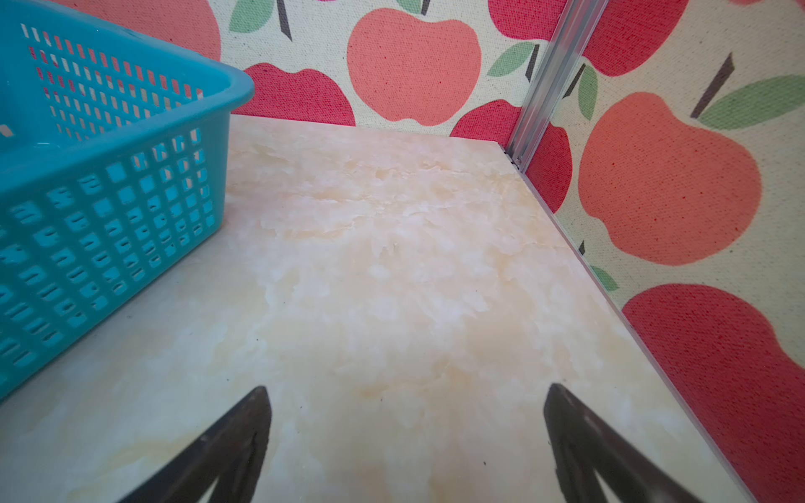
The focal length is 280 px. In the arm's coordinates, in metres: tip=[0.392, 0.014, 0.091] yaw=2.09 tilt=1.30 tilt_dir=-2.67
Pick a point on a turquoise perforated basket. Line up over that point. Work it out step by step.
Turquoise perforated basket: at (86, 195)
Going straight down, the gripper lands at: (379, 458)
Offset right in the image ≈ -0.146 m
Offset up in the image ≈ 0.072 m
Image right, in the arm's axes = (cos(yaw), sin(yaw)) = (cos(2.09), sin(2.09)) = (-0.496, 0.868)
Image up, in the arm's axes = (-sin(yaw), cos(yaw)) = (-0.868, -0.496)
Move = offset right × image right + offset up × image up = -0.146 × (-0.496, 0.868) + 0.072 × (-0.868, -0.496) = (0.010, -0.162) m
New position = tip + move = (0.392, 0.014) + (0.010, -0.162) = (0.402, -0.148) m
Distance to move = √(0.010² + (-0.162)²) = 0.162 m
Lined up to begin with (within 0.02 m)? 0.162 ≥ 0.02, so no
